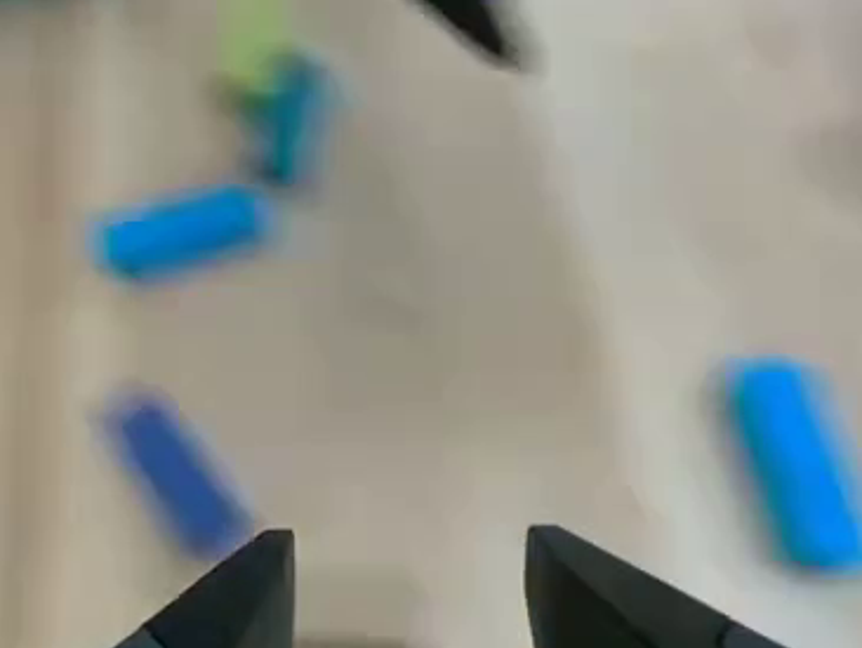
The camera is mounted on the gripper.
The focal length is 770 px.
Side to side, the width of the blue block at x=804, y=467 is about 3.0 cm.
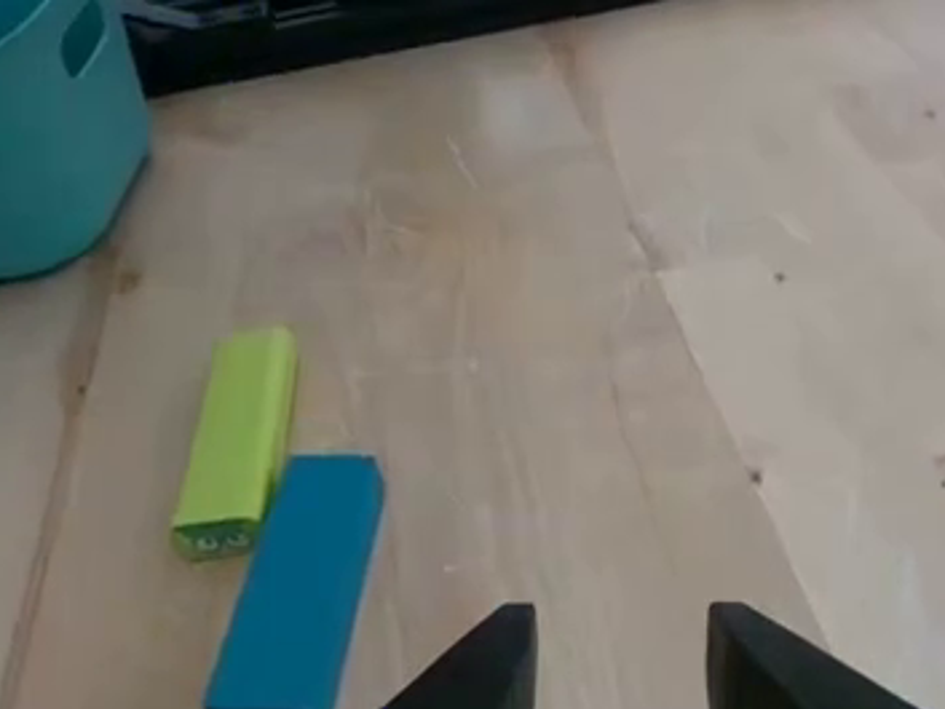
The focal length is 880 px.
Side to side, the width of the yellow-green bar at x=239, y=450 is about 2.6 cm.
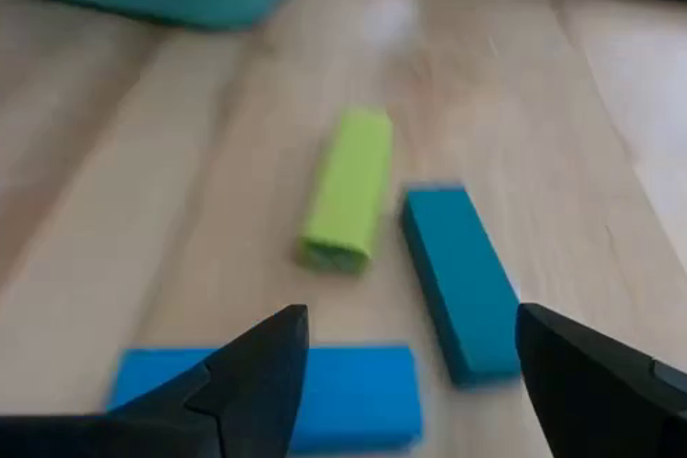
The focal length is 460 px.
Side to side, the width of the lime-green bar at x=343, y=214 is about 2.3 cm.
